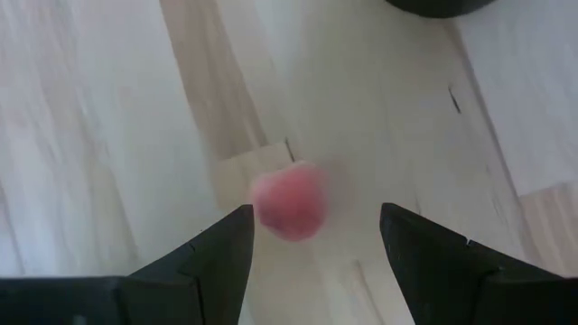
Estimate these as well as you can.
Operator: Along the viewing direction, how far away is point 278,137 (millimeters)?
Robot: 135 millimeters.
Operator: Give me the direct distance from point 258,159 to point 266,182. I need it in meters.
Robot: 0.012 meters.
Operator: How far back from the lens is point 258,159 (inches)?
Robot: 5.3 inches.
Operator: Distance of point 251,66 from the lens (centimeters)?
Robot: 13.7 centimeters.
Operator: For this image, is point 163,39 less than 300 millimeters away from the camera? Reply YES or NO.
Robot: YES.
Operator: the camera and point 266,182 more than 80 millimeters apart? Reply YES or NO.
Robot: YES.
